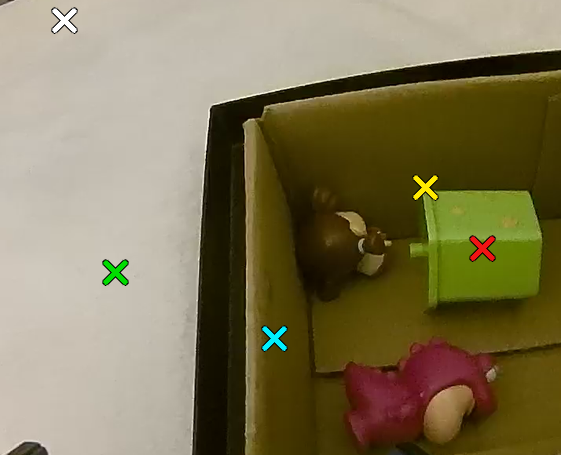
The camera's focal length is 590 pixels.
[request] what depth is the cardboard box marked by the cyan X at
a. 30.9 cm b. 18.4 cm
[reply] b
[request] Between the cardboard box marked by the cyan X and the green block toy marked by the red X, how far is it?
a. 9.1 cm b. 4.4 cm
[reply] a
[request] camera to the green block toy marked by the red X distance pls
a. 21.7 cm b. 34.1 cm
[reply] a
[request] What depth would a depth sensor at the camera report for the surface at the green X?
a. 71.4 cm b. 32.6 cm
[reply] b
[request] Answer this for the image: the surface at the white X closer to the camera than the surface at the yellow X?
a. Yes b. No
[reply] b
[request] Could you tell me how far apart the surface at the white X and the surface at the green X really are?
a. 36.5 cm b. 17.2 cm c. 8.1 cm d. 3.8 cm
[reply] a
